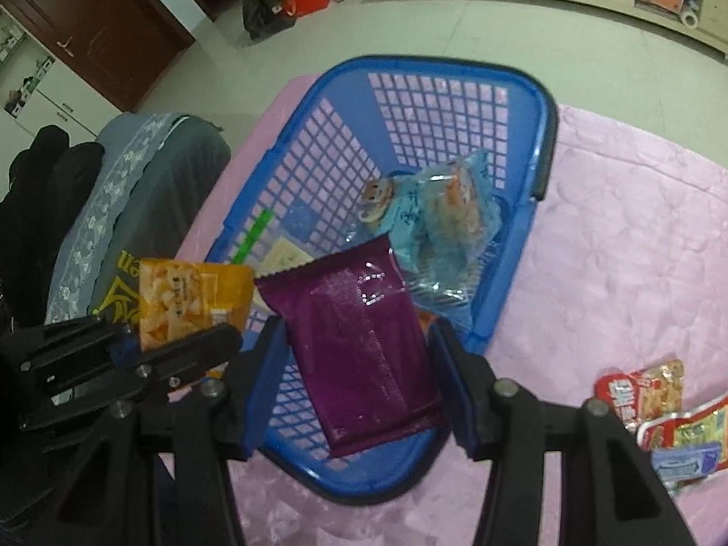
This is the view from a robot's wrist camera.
Jaw opening for the purple packet? (in mm)
46 mm wide.
Camera-wise, the purple packet or the blue basket, which is closer?
Should be the purple packet.
